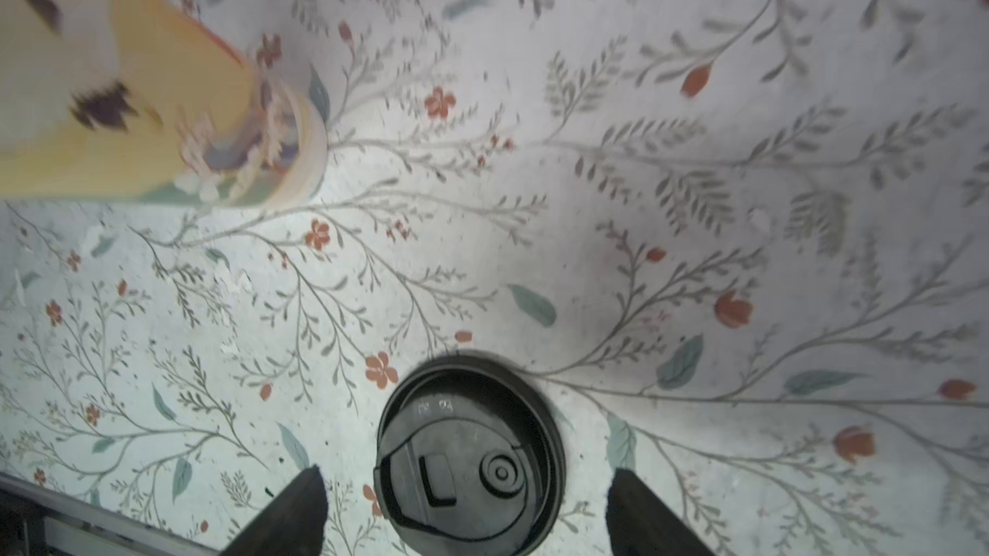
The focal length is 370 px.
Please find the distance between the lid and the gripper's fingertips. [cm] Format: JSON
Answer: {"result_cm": 6.4}
